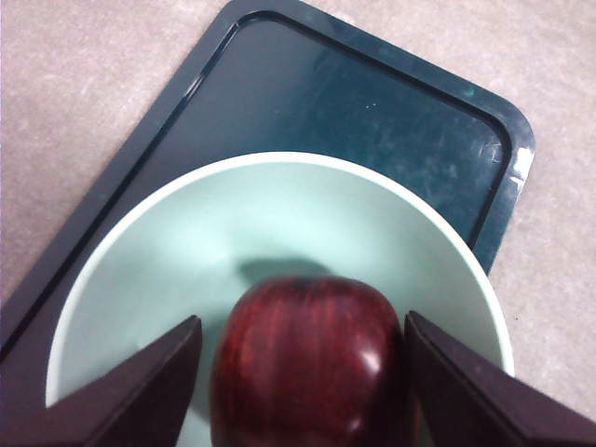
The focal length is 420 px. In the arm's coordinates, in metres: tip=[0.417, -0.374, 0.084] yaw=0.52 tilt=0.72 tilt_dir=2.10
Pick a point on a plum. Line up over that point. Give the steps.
Plum: pixel (311, 358)
Going straight down, the gripper lands at: (308, 325)
Gap right in the picture ≈ 0.001 m
Gap up in the picture ≈ -0.011 m
Picture right, in the arm's axes = (cos(yaw), sin(yaw)) = (cos(0.52), sin(0.52)) = (0.868, 0.497)
Picture up, in the arm's axes = (-sin(yaw), cos(yaw)) = (-0.497, 0.868)
Move = gap right × picture right + gap up × picture up = 0.001 × (0.868, 0.497) + (-0.011) × (-0.497, 0.868) = (0.006, -0.009) m
Target = tip + move = (0.417, -0.374) + (0.006, -0.009) = (0.423, -0.383) m
Length of the move = √(0.006² + (-0.009)²) = 0.011 m
Lined up to begin with (within 0.02 m)? 0.011 < 0.02, so yes
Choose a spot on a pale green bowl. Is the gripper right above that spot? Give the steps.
Pale green bowl: pixel (280, 214)
Going straight down, the gripper lands at: (308, 325)
Gap right in the picture ≈ -0.011 m
Gap up in the picture ≈ 0.044 m
Picture right, in the arm's axes = (cos(yaw), sin(yaw)) = (cos(0.52), sin(0.52)) = (0.868, 0.497)
Picture up, in the arm's axes = (-sin(yaw), cos(yaw)) = (-0.497, 0.868)
Move = gap right × picture right + gap up × picture up = -0.011 × (0.868, 0.497) + 0.044 × (-0.497, 0.868) = (-0.031, 0.033) m
Target = tip + move = (0.417, -0.374) + (-0.031, 0.033) = (0.386, -0.341) m
Length of the move = √((-0.031)² + 0.033²) = 0.045 m
Lined up (within 0.02 m)? 0.045 ≥ 0.02, so no
